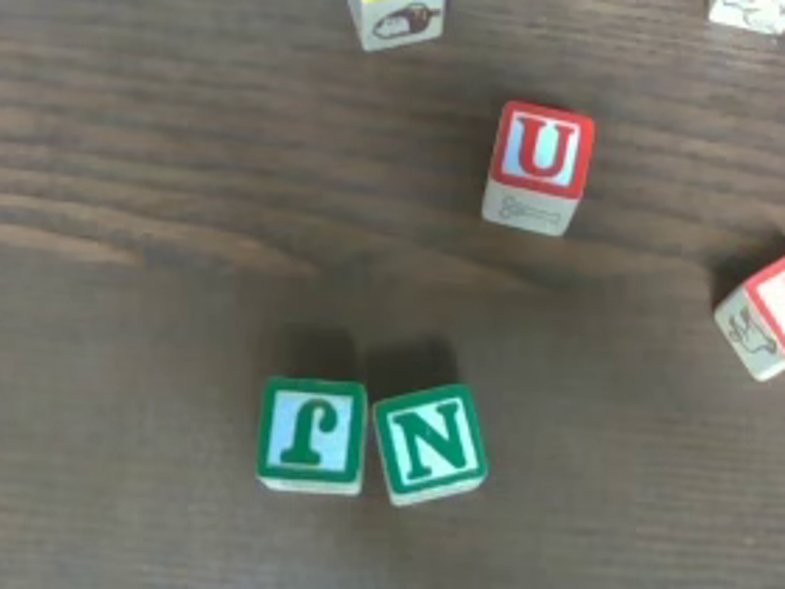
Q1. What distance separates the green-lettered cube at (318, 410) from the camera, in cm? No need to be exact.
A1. Around 27 cm.

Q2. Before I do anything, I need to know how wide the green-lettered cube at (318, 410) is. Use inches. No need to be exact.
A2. It's about 1 in across.

